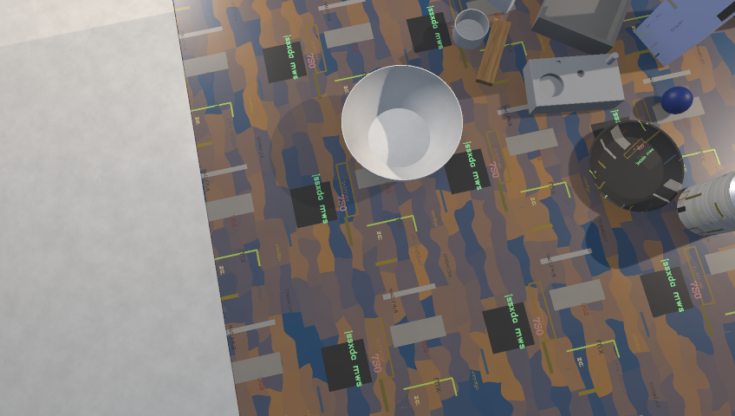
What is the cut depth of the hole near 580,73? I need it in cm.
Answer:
1
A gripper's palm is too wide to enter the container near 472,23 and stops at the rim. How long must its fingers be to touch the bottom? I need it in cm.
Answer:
2
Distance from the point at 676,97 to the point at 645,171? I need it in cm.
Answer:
11
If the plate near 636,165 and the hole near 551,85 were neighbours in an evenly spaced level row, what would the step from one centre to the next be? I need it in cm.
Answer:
16
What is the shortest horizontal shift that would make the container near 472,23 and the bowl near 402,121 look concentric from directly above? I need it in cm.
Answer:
20
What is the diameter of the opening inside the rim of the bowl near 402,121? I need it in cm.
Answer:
16
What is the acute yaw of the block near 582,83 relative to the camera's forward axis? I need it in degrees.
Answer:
87
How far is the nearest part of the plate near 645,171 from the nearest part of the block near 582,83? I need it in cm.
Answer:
3
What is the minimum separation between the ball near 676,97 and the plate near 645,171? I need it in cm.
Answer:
3
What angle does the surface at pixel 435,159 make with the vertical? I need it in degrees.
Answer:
36
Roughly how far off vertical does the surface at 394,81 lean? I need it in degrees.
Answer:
25
